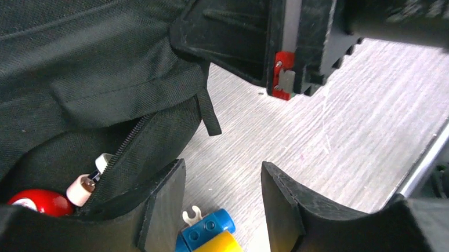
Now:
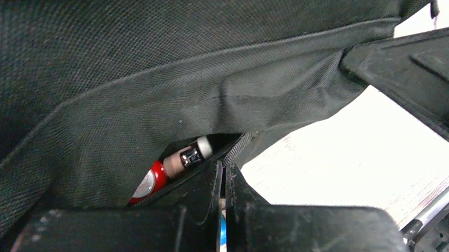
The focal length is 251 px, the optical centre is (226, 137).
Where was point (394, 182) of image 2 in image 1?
[362, 162]
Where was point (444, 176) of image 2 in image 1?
[414, 143]
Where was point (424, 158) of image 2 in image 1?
[388, 130]
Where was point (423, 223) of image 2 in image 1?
[404, 196]
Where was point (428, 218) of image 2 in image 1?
[408, 189]
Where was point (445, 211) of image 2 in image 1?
[424, 178]
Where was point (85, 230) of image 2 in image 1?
on the gripper
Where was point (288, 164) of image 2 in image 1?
[244, 170]
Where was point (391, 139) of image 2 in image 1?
[348, 120]
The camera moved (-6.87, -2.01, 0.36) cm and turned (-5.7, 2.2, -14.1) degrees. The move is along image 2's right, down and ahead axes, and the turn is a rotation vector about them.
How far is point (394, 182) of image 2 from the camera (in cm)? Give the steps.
Match in image 1: (362, 162)
Lens distortion: small
Without the rotation = (362, 162) rotated by (5.7, -2.2, 14.1) degrees = (342, 167)
Parallax in x = 342 - 394 = -52 px
Pixels from centre = 342 - 226 = 116 px
Depth = (focal length * move right - pixels from centre * move ahead) / parallax = (251 * (-6.87) - 116 * 0.36) / (-52) = (-1724.37 - 41.76) / (-52) = -1766.13 / (-52) = 34.0 cm
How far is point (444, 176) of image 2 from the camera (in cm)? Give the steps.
Match in image 1: (414, 143)
Lens distortion: small
Without the rotation = (414, 143) rotated by (5.7, -2.2, 14.1) degrees = (395, 161)
Parallax in x = 395 - 444 = -49 px
Pixels from centre = 395 - 226 = 169 px
Depth = (focal length * move right - pixels from centre * move ahead) / parallax = (251 * (-6.87) - 169 * 0.36) / (-49) = (-1724.37 - 60.84) / (-49) = -1785.21 / (-49) = 36.4 cm
